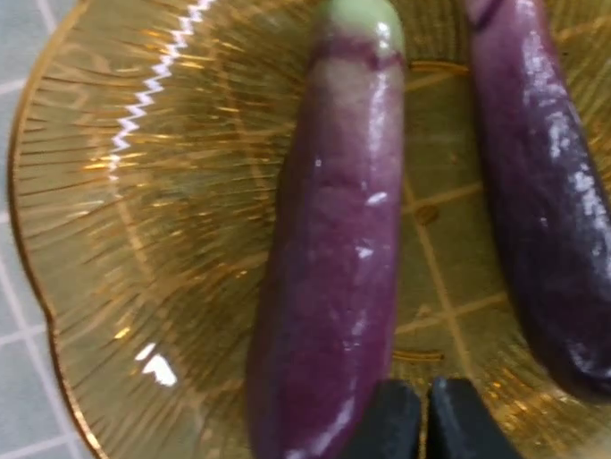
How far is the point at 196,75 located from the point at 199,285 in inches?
2.77

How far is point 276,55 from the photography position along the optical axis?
0.27 m

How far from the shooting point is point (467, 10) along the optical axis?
0.25 metres

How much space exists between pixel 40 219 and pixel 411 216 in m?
0.12

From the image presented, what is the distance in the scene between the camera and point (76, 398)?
0.831ft

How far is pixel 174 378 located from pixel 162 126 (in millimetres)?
82

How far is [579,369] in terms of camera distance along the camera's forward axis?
9.50 inches

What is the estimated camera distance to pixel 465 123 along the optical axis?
27.1cm

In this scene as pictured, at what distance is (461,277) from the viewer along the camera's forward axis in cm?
27.6

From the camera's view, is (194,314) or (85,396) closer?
(85,396)

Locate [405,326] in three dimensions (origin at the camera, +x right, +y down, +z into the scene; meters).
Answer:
(0.035, 0.034, 0.280)

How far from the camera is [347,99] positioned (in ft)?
0.79

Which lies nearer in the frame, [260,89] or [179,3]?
[179,3]

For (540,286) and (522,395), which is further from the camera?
(522,395)

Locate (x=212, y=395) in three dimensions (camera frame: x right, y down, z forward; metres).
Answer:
(-0.031, 0.056, 0.278)

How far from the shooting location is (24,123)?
0.25 m

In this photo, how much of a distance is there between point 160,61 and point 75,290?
0.244 feet

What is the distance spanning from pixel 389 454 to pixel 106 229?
18.8 centimetres

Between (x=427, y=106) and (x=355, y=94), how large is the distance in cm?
4.1

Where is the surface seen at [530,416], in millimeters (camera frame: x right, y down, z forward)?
(79, 66, 278)

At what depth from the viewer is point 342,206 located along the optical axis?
242 mm
